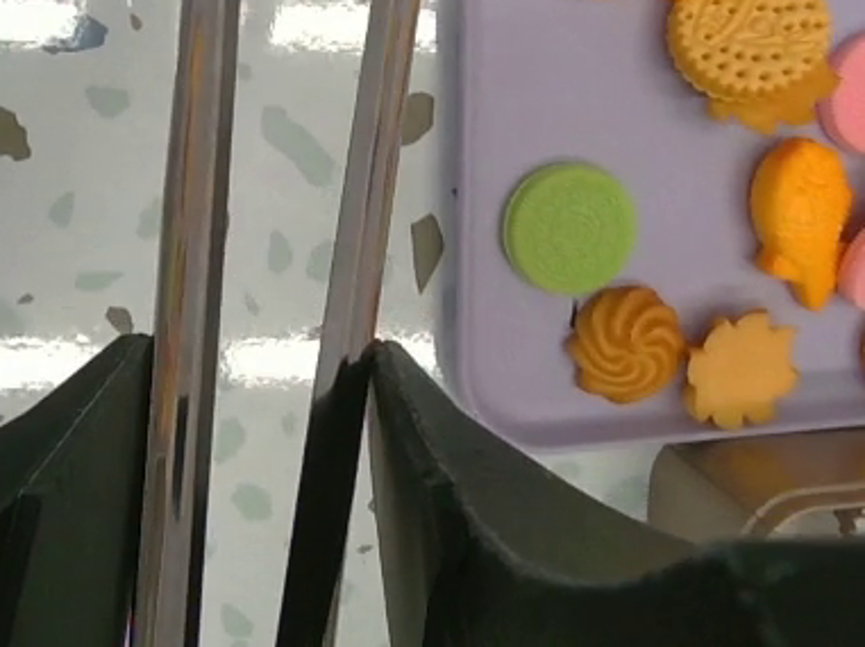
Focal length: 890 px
### If something struck the green cookie on its right as seen in the photo, would the green cookie move toward the edge or the middle of the frame? Answer in JSON.
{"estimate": "the middle"}

### If the image were mirrored left to right before planning, on which side, right or left, would the green cookie appear? Answer in JSON.
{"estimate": "left"}

